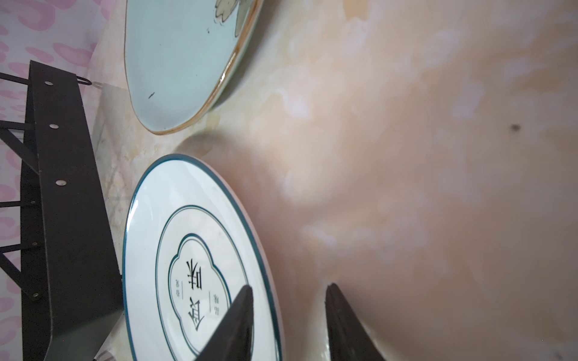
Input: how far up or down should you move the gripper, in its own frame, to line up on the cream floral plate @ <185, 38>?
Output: up by 113 mm
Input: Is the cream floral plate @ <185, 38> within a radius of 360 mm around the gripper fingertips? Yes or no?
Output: yes
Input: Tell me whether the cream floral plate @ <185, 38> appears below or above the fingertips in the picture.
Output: above
